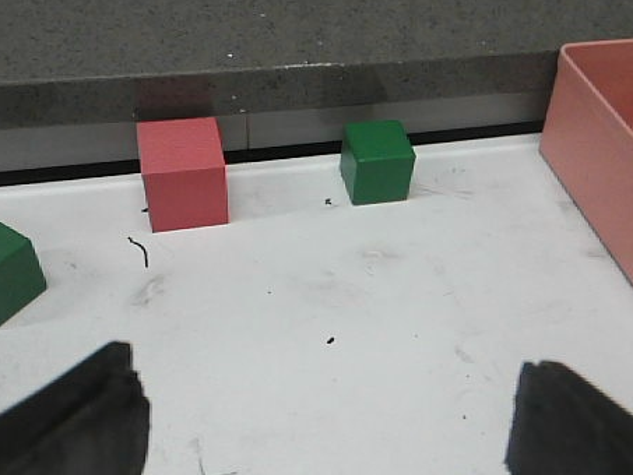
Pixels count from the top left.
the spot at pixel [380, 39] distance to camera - 22.2 inches
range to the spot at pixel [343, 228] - 21.3 inches
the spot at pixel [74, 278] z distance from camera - 19.4 inches
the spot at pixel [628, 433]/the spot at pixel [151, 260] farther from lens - The spot at pixel [151, 260]
